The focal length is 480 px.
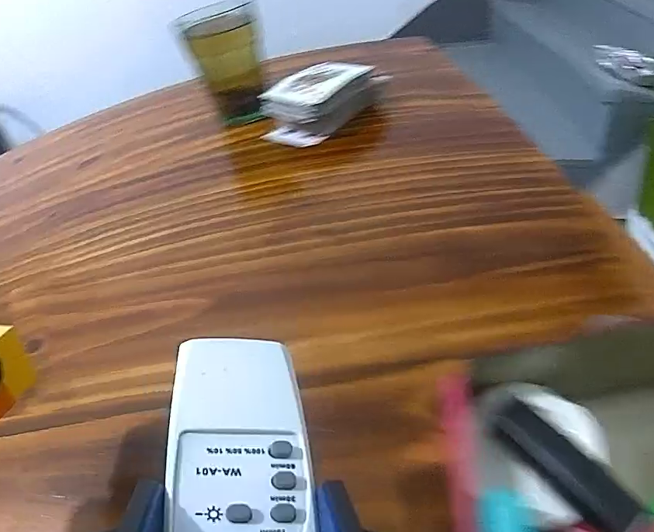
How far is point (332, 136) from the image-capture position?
456mm

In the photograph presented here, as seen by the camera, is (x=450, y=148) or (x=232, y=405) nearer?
(x=232, y=405)

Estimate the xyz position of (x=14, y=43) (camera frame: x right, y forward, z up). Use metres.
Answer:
(-1.252, 1.591, 1.061)

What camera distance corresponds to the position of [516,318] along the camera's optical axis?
26.3 centimetres

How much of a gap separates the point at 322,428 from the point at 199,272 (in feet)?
0.521

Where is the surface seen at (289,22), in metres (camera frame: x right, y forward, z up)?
(-0.099, 1.700, 0.966)

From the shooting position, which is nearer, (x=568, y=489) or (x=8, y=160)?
(x=568, y=489)

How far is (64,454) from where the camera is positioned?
0.766 ft

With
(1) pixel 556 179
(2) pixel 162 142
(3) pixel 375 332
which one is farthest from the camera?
(2) pixel 162 142

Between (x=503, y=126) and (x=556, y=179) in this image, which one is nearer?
(x=556, y=179)

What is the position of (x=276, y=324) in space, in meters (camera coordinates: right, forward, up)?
(-0.030, 0.286, -0.035)

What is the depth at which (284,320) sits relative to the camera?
0.943 feet

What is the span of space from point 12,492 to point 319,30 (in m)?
1.857

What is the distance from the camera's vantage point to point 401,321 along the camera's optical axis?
27.4cm

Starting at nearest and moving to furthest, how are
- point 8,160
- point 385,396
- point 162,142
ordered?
point 385,396
point 162,142
point 8,160

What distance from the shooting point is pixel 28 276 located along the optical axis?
0.382m

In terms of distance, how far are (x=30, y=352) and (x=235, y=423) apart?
0.876ft

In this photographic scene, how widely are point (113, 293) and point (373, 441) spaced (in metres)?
0.228

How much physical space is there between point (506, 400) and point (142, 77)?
2.002m

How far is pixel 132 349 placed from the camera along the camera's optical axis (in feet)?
0.950

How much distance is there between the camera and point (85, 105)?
1.845m

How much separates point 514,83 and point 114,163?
1333mm

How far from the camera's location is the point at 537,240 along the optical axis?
31.1 centimetres
